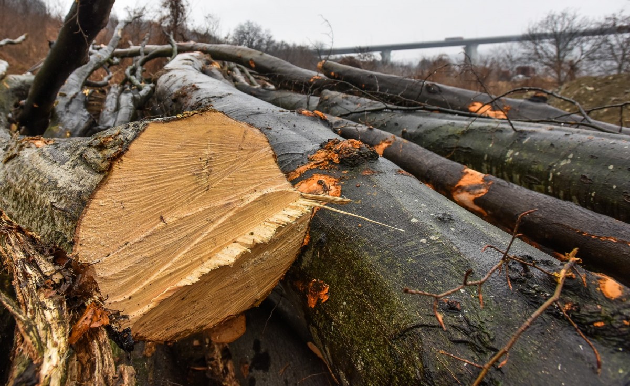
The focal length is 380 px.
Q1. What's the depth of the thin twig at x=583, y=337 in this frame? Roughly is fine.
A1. 52 cm from the camera.

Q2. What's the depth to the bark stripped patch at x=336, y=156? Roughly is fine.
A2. Its depth is about 92 cm.

